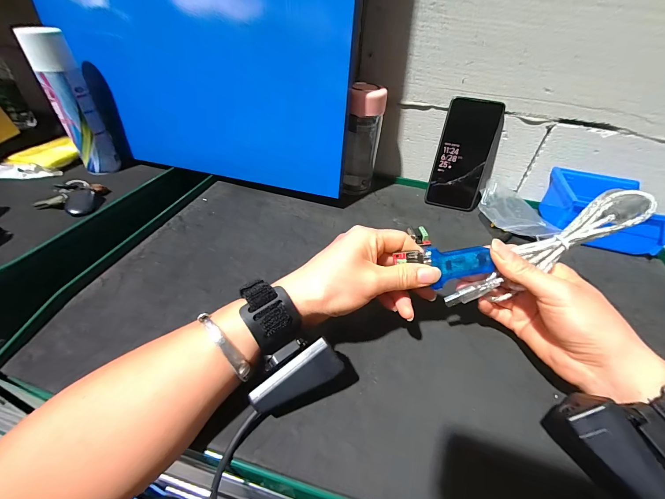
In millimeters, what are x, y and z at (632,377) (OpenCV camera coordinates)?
(204, 87, 199)

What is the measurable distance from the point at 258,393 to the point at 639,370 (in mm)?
261

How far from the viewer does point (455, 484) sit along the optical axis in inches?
8.06

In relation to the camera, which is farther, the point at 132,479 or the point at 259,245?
the point at 259,245

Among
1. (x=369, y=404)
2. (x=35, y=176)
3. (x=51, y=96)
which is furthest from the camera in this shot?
(x=35, y=176)

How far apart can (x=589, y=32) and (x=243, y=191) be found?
20.37 inches

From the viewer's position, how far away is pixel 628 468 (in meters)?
0.174

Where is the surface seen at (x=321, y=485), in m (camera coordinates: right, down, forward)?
(-0.007, 0.161, 0.199)

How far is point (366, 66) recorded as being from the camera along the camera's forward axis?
1.488ft

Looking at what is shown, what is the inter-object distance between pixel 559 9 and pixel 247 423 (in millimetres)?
562

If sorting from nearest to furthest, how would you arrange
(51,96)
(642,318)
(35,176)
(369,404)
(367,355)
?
(369,404) < (367,355) < (642,318) < (51,96) < (35,176)

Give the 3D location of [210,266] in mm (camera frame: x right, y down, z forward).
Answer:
(-144, 20, 345)

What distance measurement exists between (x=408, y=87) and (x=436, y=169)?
0.132 metres

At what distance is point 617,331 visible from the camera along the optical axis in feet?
0.672

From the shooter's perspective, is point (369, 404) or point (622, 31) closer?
point (369, 404)

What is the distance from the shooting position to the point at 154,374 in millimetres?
184

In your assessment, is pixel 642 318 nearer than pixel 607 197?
No

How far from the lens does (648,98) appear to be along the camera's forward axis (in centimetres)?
39.0

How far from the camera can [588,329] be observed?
0.694 feet

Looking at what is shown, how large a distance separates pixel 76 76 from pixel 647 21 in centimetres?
76.0

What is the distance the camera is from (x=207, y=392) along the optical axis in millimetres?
193

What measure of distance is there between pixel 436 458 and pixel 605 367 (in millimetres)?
138

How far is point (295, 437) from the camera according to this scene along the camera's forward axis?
219 mm
